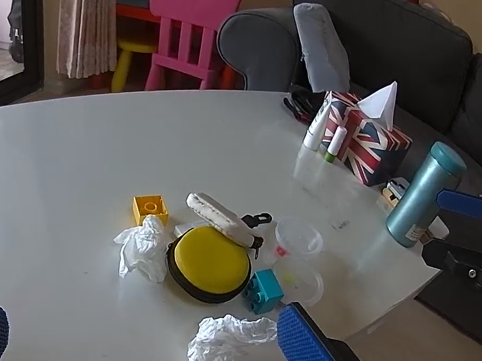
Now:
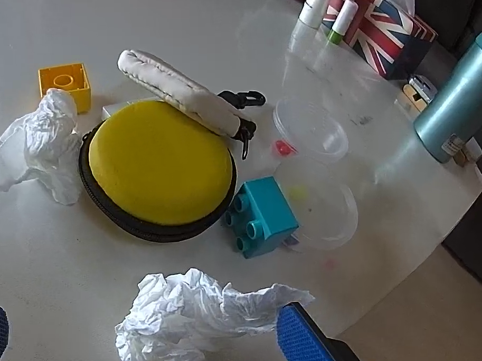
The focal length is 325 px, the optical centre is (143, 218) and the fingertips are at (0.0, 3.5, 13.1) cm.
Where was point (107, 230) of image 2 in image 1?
[180, 297]
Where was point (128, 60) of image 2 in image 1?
[193, 201]
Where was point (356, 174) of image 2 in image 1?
[328, 265]
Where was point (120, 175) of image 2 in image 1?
[192, 266]
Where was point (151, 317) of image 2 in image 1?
[209, 333]
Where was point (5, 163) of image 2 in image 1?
[126, 257]
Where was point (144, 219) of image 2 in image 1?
[203, 290]
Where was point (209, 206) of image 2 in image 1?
[236, 284]
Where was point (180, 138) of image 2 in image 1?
[222, 248]
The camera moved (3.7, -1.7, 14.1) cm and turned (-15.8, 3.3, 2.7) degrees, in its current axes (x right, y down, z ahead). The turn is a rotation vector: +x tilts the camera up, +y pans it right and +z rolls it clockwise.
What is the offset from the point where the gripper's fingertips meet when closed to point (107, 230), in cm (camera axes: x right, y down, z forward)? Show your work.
In image 1: (180, 297)
Lens distortion: small
Without the rotation = (180, 297) rotated by (15.8, -3.3, -2.7) degrees = (162, 204)
Parallax in x = 162 - 107 = 55 px
Pixels from centre = 162 - 143 = 19 px
Depth = (focal length * move right - pixels from centre * move ahead) / parallax = (325 * 3.7 - 19 * 14.1) / 55 = (1202.5 - 267.9) / 55 = 934.6 / 55 = 17.0 cm
Right of the camera = (x - centre x) * depth / focal length = (107 - 143) * 17.0 / 325 = -1.9 cm
Down from the camera = (y - centre y) * depth / focal length = (230 - 218) * 17.0 / 325 = 0.6 cm
From the fingertips = (right, down, depth) - fingertips = (-1.9, 0.6, 17.0) - (0.0, 3.5, 13.1) = (-1.9, -2.9, 3.9) cm
Between the fingers? no
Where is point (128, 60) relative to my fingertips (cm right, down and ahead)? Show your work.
In image 1: (193, 201)
Lens distortion: too large to triangulate
Estimated depth ~ 16.6 cm
Right of the camera ~ -0.9 cm
Down from the camera ~ -8.8 cm
From the fingertips = (right, down, depth) - fingertips = (-0.9, -8.8, 16.6) - (0.0, 3.5, 13.1) = (-0.9, -12.3, 3.5) cm
Between the fingers? no
